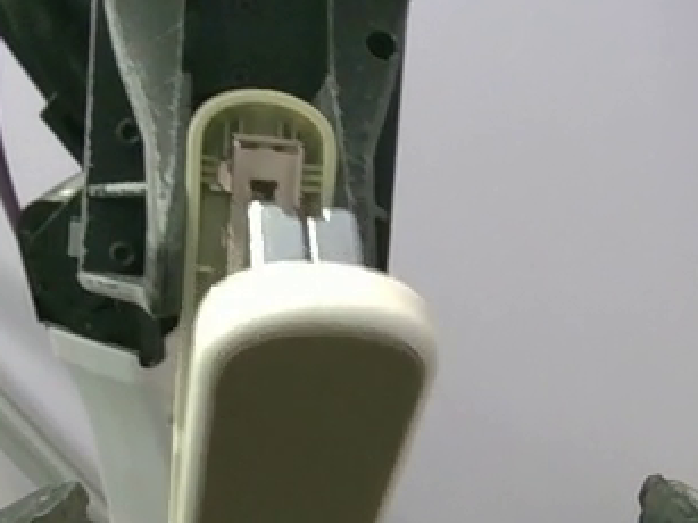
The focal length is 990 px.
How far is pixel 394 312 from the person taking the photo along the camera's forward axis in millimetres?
113

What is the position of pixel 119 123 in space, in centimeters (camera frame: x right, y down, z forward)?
(-5.6, -3.3, 24.8)

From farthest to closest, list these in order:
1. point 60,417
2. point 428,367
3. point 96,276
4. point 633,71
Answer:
point 60,417, point 633,71, point 96,276, point 428,367

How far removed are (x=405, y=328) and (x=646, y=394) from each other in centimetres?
65.4

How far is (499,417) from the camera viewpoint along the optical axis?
2.468 ft

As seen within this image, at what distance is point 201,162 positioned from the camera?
193 millimetres

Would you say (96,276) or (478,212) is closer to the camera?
(96,276)

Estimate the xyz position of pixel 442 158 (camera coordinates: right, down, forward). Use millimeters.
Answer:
(67, -72, 721)

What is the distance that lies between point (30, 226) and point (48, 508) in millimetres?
269

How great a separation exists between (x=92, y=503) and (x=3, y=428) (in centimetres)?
9.5

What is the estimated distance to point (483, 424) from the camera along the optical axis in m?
0.757

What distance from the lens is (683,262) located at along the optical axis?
700 mm

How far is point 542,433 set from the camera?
74.8 centimetres

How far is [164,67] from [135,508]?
28.8 cm

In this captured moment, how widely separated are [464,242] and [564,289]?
0.081m

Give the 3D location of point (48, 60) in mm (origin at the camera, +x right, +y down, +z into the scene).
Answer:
(-101, -66, 342)

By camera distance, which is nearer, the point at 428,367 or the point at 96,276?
the point at 428,367

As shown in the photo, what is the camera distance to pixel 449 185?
723mm

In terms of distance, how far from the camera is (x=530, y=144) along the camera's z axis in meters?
0.706

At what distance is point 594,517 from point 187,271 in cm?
64.2

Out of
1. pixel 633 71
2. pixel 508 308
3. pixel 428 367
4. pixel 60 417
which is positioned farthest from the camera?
pixel 60 417

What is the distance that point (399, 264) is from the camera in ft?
2.444

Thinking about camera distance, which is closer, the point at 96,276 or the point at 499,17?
the point at 96,276
